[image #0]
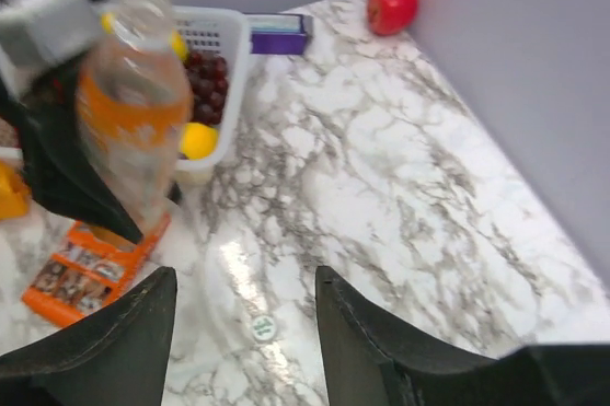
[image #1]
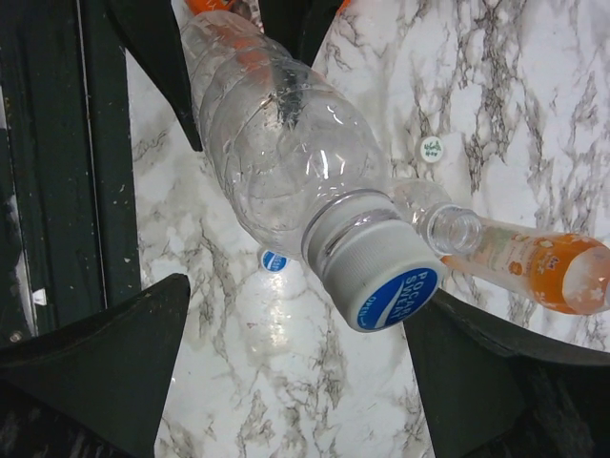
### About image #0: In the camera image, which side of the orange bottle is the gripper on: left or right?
right

